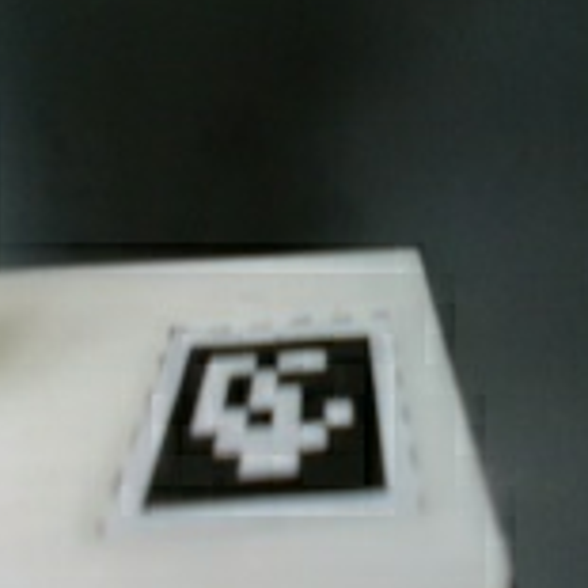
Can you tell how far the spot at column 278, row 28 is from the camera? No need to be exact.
124 mm
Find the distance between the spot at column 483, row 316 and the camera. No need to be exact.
134 mm
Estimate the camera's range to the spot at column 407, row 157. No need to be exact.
128 mm
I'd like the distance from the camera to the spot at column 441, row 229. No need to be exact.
131 mm
